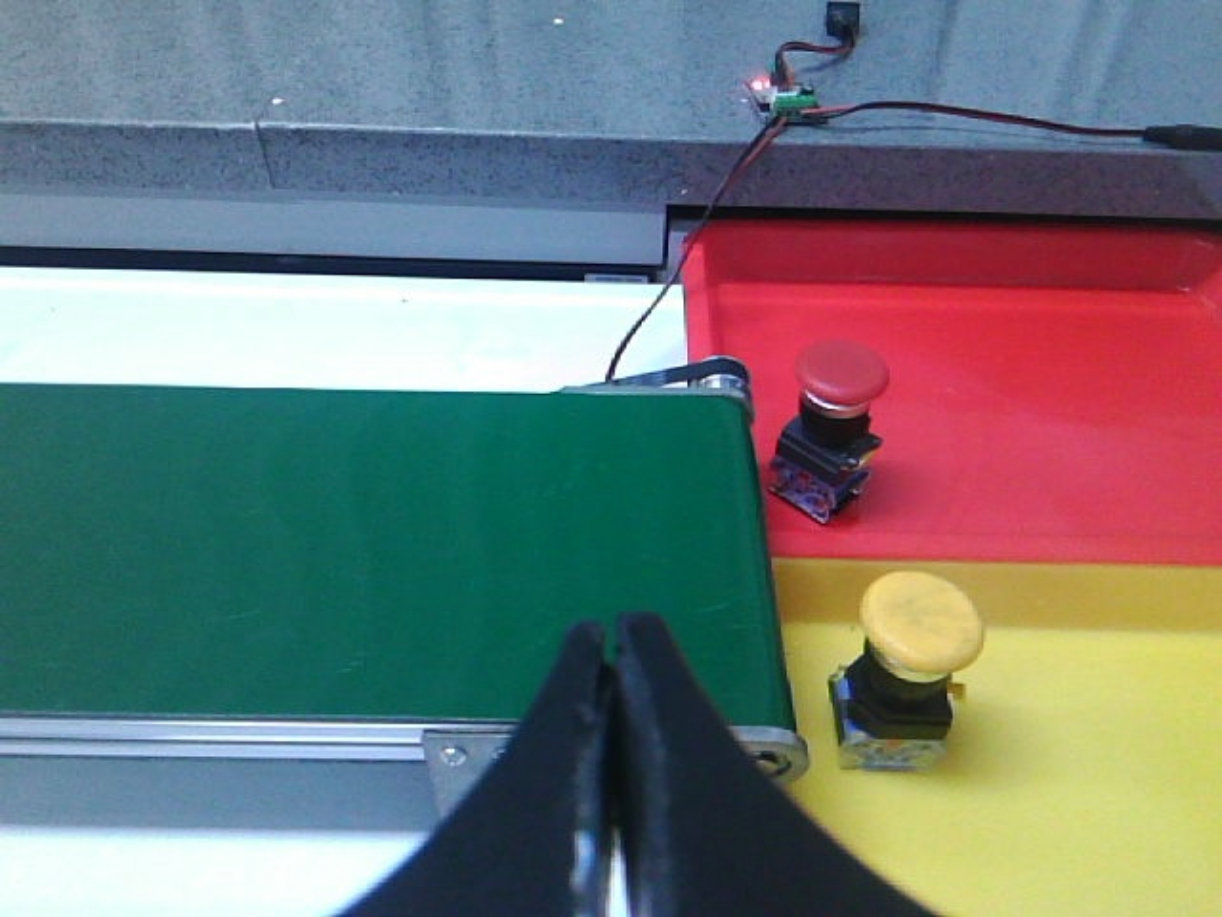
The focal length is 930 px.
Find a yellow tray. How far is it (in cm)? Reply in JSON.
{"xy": [1072, 801], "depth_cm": 33.0}
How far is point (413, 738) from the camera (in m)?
0.28
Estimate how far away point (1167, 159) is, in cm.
49.0
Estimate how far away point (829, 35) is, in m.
0.60
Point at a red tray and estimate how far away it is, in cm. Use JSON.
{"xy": [1051, 409], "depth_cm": 48.3}
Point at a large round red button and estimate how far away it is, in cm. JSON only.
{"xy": [842, 373], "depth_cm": 38.1}
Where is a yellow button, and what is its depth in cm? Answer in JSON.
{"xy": [919, 619], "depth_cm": 29.4}
